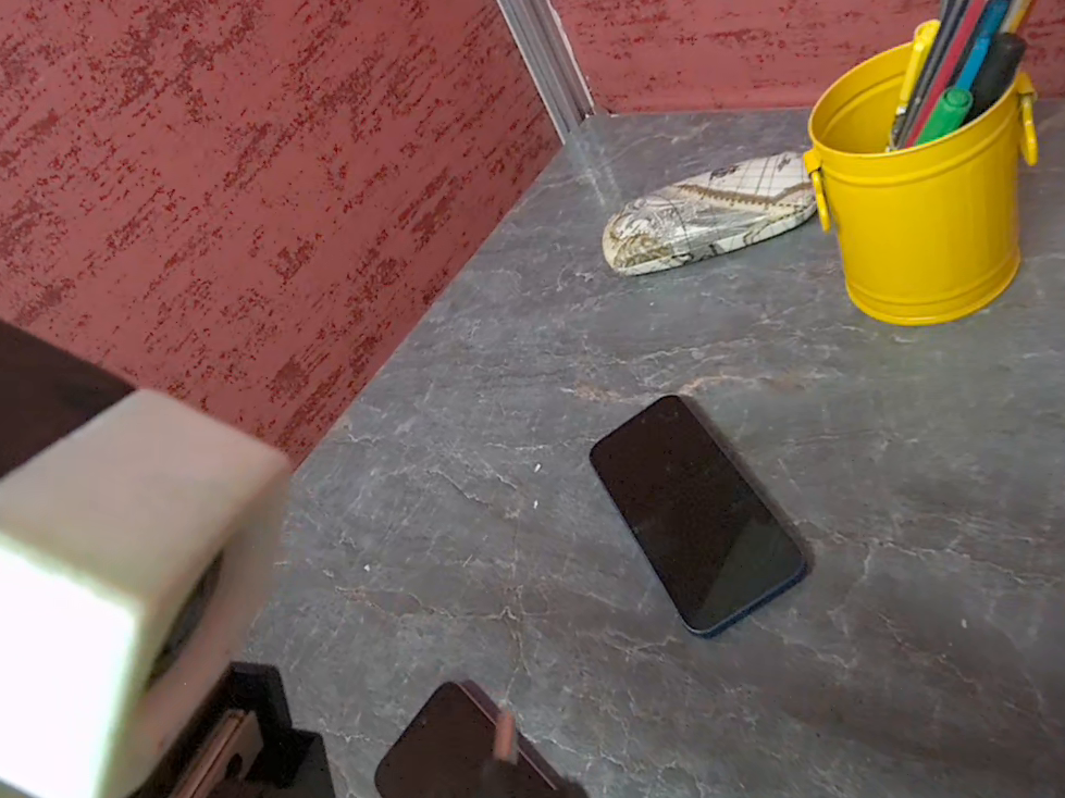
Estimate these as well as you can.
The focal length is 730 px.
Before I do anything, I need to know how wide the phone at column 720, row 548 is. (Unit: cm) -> approximately 7.0 centimetres
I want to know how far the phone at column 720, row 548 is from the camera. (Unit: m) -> approximately 0.399 metres
